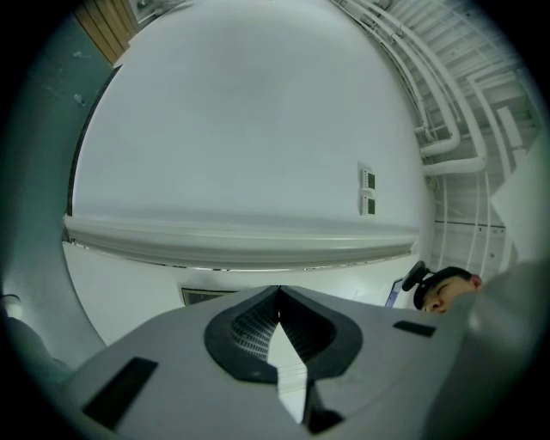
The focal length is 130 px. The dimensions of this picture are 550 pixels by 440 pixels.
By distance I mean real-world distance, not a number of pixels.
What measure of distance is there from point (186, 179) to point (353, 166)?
614mm

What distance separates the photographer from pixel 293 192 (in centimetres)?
41.0

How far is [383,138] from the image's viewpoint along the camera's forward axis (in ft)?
1.77

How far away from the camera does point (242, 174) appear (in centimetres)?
36.6

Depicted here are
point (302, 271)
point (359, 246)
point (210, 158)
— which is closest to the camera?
point (210, 158)

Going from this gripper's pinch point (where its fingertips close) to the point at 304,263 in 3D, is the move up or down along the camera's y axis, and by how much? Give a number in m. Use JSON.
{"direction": "down", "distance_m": 0.093}

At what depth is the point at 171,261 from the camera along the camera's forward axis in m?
0.30

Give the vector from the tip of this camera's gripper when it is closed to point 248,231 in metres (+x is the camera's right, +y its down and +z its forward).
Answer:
(-0.100, -0.021, 0.262)

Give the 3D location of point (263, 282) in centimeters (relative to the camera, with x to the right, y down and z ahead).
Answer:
(-5.1, 19.1, 37.4)

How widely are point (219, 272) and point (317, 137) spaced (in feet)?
1.86

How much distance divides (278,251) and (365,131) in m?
0.70

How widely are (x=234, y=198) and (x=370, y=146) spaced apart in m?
0.67

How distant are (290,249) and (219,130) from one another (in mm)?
446

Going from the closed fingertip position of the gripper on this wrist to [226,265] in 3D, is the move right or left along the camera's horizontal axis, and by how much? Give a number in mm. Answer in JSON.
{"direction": "left", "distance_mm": 162}

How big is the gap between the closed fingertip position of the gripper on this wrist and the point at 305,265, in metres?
0.34

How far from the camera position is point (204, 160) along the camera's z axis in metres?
0.33

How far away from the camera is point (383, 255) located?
56.1cm

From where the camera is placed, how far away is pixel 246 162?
36.6cm

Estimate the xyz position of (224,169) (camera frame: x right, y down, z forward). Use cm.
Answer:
(-16.4, -15.1, 35.1)

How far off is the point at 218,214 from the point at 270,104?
0.42 metres

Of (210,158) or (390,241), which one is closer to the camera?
(210,158)

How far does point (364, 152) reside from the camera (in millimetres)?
496

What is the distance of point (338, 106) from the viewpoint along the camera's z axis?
17.49 inches

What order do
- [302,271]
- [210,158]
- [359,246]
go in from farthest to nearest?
[359,246], [302,271], [210,158]

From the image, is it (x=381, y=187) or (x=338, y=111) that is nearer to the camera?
(x=338, y=111)

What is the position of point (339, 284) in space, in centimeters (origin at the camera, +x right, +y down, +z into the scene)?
(24.3, 25.8, 46.6)

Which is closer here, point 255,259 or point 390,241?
point 255,259
